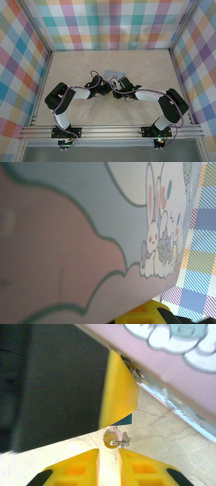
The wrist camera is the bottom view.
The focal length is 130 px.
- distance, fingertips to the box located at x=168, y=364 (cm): 6.9
